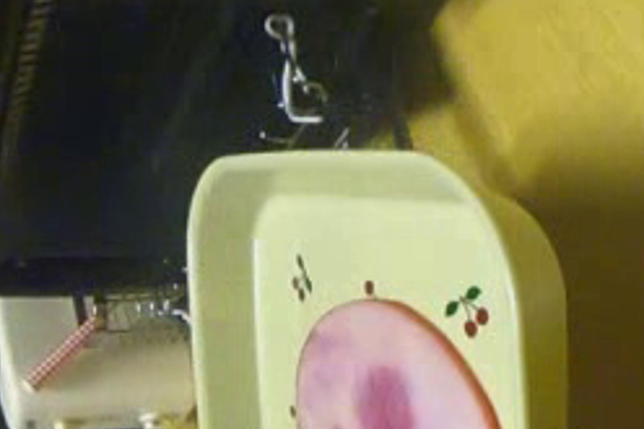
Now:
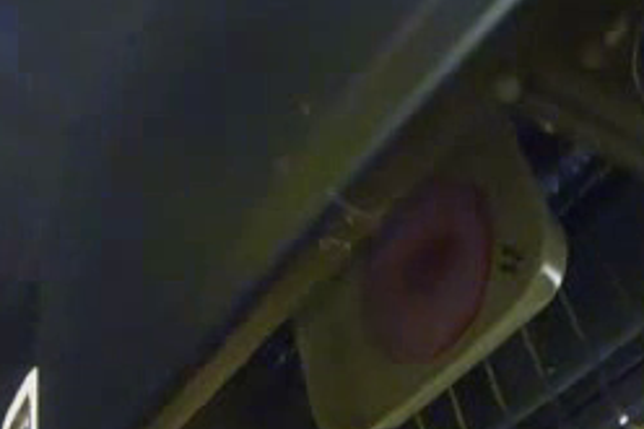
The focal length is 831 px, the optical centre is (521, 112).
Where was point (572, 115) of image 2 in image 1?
out of view
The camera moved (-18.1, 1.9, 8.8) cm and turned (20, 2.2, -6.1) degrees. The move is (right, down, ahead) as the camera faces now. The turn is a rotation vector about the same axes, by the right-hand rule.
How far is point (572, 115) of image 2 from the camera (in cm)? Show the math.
Same point in image 1: out of view, so can't triangulate
Estimated depth: about 18.5 cm
